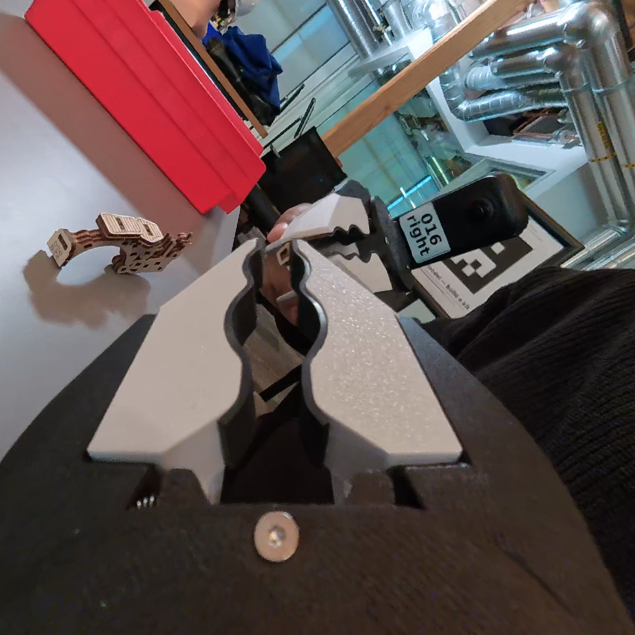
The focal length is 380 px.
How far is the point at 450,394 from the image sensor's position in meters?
0.080

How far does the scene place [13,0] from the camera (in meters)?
0.328

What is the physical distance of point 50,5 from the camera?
1.046ft

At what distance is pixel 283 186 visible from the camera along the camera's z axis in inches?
101.02

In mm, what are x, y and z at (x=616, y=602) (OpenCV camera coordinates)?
(37, 35, 56)

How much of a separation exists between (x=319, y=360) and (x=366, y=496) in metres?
0.030

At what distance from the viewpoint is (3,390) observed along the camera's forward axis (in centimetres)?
13.5

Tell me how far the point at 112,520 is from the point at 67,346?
150 millimetres

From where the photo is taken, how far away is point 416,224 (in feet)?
0.955

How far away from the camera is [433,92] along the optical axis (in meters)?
3.916

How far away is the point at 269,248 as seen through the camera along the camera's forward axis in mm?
173

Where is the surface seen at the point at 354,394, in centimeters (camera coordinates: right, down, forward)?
(0.7, 1.4, 7.8)

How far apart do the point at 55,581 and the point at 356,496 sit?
41 millimetres

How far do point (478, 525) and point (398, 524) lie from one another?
14mm

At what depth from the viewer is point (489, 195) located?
0.827 feet

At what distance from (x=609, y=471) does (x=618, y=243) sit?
3.428 metres

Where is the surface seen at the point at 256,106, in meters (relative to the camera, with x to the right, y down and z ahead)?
(-0.275, -0.945, 1.555)
